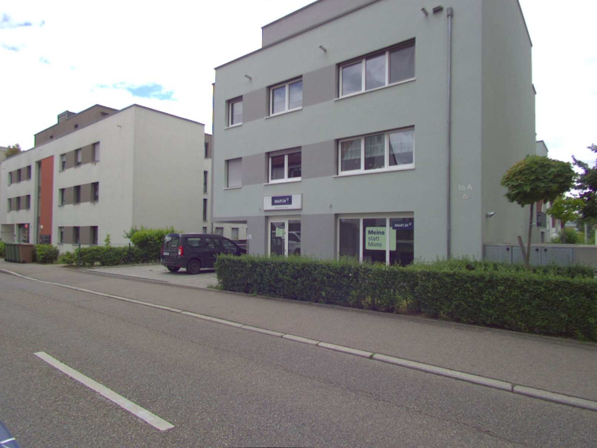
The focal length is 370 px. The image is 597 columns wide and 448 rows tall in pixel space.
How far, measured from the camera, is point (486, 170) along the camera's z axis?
36.7ft

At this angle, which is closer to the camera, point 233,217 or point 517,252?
point 517,252

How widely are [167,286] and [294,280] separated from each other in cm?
462

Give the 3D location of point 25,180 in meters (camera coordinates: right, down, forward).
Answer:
(-26.63, -4.16, 34.59)

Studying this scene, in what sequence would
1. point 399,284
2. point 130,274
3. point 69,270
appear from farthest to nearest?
point 69,270
point 130,274
point 399,284

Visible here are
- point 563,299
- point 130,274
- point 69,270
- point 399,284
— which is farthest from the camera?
point 69,270

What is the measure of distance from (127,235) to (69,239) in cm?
1150

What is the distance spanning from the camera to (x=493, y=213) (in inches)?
437

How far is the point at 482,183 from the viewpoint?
422 inches

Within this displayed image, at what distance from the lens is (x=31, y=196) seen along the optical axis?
33.5 m

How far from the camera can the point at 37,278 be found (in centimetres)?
1375

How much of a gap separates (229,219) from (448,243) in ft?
31.0

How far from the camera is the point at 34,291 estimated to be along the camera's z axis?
10.5 m

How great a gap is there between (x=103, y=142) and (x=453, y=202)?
23.0m

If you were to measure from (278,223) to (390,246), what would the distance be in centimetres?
626

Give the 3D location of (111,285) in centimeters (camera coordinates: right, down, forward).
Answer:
(-592, 190, 1138)

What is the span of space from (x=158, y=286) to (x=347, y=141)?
8.16 m

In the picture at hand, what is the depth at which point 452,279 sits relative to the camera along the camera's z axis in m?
6.59

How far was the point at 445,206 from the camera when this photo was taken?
11.3m

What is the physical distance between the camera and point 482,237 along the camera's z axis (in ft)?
35.1

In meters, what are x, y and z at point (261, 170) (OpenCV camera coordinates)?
(-1.59, -2.23, 15.79)

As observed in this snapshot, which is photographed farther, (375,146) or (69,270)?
(69,270)

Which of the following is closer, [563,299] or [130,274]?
[563,299]
